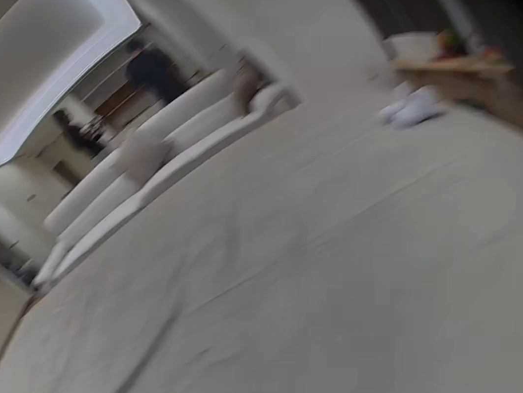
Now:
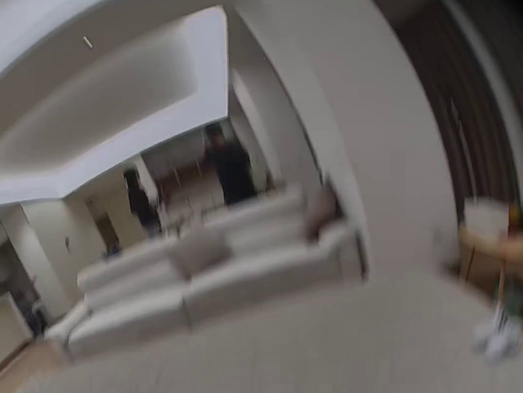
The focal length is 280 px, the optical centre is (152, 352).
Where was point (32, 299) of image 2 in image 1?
[22, 262]
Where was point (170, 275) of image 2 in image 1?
[127, 187]
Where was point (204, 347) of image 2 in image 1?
[139, 225]
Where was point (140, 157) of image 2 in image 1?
[70, 96]
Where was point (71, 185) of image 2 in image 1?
[13, 148]
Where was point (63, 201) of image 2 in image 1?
[13, 164]
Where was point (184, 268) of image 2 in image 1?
[138, 177]
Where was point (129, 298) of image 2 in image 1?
[97, 223]
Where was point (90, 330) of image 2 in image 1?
[70, 261]
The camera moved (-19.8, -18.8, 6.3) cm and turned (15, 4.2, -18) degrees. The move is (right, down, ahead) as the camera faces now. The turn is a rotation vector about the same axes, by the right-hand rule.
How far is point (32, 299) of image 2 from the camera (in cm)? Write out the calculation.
Match in image 1: (22, 262)
Lens distortion: too large to triangulate
Depth by eye ≈ 565.0 cm
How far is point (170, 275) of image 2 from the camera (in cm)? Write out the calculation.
Match in image 1: (127, 187)
Lens distortion: too large to triangulate
Depth by eye ≈ 246.2 cm
